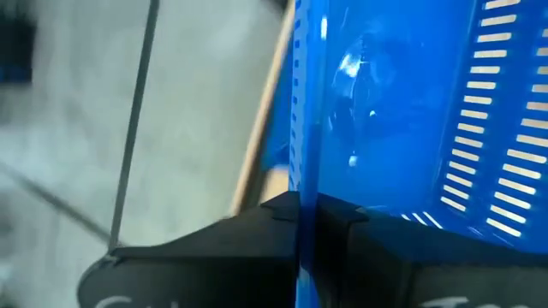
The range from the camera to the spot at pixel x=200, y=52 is 1.23 m.
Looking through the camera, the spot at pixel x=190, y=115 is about 1.27 m away.
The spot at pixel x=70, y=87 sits 1.64 m from the camera.
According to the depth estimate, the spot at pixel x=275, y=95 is 0.31 m from the camera.
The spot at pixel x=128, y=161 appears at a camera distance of 1.46 m.
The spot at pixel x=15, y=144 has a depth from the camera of 1.94 m.
